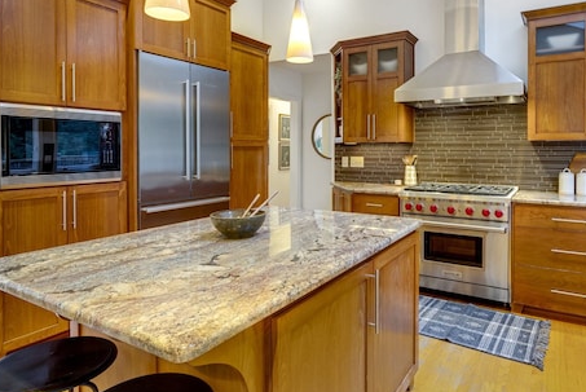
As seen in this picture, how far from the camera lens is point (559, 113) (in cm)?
281

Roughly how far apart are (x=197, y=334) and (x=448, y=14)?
3584mm

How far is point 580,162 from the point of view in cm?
296

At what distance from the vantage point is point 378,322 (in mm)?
1557

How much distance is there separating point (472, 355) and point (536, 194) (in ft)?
4.65

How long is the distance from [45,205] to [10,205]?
18 centimetres

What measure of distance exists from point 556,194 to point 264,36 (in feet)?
12.2

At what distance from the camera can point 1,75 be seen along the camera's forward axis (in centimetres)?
233

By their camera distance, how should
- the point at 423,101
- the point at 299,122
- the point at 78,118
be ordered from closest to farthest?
1. the point at 78,118
2. the point at 423,101
3. the point at 299,122

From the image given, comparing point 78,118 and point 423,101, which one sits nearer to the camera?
point 78,118

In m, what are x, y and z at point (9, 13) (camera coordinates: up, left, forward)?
(1.04, 1.59, 2.32)

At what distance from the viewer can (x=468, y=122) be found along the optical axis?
3548 millimetres

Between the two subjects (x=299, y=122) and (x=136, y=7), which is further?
(x=299, y=122)

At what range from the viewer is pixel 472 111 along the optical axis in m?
3.51

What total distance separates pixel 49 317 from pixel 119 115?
137 centimetres

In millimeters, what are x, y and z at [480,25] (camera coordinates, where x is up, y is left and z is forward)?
(1551, -1705, 3273)

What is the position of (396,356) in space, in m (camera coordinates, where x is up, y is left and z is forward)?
(-0.72, -0.47, 1.78)

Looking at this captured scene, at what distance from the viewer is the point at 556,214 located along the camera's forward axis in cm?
265

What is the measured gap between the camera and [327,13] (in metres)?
4.33

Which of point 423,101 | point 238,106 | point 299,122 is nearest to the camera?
point 423,101

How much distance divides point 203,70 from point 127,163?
99 centimetres

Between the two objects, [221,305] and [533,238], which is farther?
[533,238]

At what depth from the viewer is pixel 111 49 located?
2.80 metres
